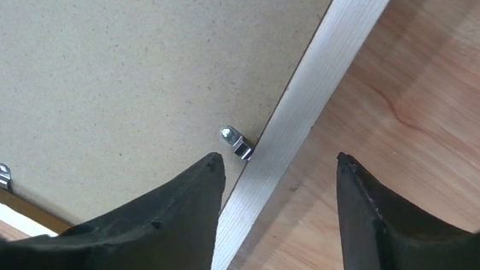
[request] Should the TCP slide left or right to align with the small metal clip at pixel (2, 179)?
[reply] left
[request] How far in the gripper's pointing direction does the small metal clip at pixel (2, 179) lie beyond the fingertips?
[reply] 0.028 metres
